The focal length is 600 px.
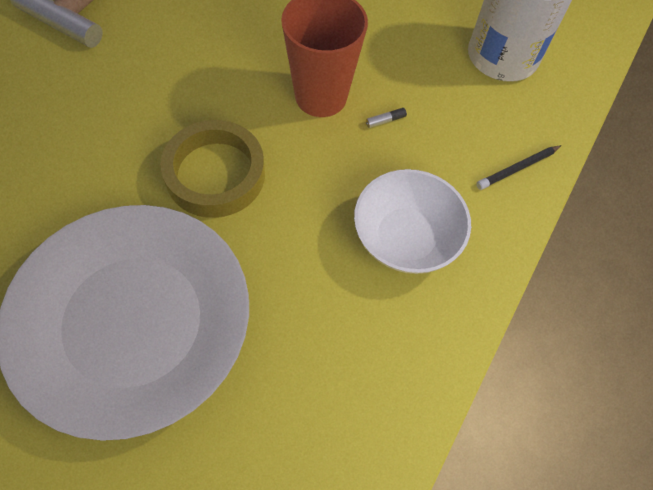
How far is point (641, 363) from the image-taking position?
4.062ft

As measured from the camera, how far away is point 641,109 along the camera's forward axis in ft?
5.052

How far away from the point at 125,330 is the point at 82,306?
0.152 feet

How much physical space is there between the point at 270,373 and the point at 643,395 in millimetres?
998

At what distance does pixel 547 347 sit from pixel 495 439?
0.751 ft

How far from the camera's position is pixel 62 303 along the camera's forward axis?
1.742 ft

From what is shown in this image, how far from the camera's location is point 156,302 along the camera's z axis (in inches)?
21.12

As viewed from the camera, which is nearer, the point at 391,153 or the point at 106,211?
the point at 106,211

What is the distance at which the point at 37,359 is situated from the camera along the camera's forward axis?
0.501m

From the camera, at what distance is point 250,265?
1.839ft

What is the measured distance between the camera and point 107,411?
484 mm

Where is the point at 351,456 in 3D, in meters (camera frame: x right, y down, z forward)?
(0.021, 0.174, 0.488)

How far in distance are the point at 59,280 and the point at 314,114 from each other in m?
0.303

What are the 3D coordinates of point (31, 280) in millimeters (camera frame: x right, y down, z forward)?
(-260, 31, 525)

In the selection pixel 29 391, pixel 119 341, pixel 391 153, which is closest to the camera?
pixel 29 391

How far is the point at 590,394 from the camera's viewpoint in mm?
1205

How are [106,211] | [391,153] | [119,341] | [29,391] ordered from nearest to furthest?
[29,391], [119,341], [106,211], [391,153]

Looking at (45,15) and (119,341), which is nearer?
(119,341)

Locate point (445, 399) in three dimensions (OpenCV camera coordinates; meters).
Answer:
(0.103, 0.133, 0.512)

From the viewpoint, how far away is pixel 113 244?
1.817 feet

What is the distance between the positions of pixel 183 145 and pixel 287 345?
0.228 meters

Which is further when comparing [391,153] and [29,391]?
[391,153]

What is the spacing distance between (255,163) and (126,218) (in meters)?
0.132
